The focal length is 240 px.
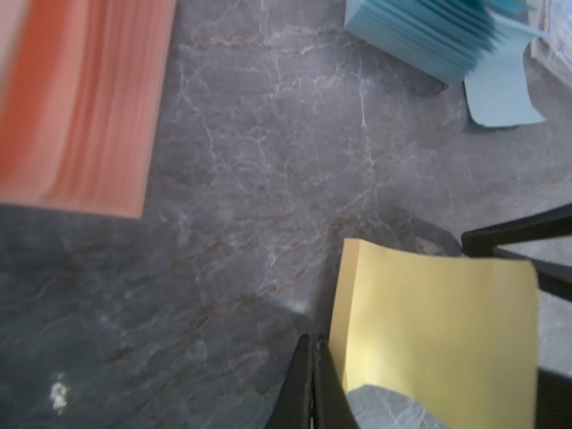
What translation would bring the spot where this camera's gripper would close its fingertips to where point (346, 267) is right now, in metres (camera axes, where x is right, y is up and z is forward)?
(0.017, 0.028, 0.005)

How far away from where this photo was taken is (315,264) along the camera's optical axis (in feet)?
0.326

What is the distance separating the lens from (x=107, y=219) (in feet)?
0.256

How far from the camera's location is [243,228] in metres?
0.091

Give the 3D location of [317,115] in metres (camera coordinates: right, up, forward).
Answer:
(0.014, 0.040, 0.103)

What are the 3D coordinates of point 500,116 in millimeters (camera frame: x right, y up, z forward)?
(143, 61, 146)

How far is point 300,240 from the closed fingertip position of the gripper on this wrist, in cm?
4.0

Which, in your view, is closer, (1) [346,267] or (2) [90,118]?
(2) [90,118]

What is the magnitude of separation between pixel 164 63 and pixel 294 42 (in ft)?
0.169

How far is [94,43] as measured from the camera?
78mm

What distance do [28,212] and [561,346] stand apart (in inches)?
12.01

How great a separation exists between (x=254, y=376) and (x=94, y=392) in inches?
1.85

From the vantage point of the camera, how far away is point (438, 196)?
0.125 m

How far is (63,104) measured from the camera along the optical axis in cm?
7.5

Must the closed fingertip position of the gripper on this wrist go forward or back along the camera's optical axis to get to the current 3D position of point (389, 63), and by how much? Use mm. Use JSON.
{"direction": "forward", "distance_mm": 22}

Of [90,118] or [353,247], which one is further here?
[353,247]

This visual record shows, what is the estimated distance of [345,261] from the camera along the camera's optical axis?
10.1 centimetres

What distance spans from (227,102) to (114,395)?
0.313ft

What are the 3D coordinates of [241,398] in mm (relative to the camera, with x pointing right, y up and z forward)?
(-15, -62, 88)

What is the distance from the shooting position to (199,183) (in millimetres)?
87

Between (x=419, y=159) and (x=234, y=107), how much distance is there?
0.314 ft

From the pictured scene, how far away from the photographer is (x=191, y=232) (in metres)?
0.085

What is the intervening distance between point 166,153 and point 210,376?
0.073 meters

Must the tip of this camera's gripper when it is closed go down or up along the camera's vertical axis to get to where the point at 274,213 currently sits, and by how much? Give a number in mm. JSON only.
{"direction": "up", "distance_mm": 50}
